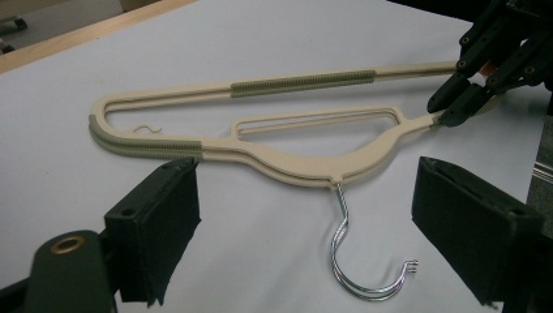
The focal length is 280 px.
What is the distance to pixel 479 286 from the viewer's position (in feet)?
0.23

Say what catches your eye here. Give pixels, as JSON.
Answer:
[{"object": "hanger", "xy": [294, 162]}]

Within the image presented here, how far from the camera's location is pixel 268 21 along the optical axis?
41.8 cm

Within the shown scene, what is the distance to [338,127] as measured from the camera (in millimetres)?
271

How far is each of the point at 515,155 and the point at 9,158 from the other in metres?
0.44

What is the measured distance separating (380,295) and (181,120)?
0.720ft

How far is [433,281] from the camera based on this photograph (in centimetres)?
17.9

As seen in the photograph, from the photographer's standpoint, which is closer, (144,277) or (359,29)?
(144,277)

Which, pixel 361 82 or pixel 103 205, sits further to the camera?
pixel 361 82

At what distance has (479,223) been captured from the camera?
0.231 feet

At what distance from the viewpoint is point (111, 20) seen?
456 mm

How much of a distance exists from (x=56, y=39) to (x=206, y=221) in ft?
1.33

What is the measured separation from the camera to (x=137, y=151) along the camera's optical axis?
0.24m

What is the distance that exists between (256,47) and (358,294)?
0.31 meters

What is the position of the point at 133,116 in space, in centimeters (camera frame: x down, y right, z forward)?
(-3.9, -13.9, 27.4)

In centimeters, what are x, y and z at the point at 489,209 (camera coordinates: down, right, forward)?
(1.3, 5.1, 6.7)

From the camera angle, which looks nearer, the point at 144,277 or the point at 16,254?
the point at 144,277

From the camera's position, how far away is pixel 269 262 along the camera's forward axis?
0.18 metres
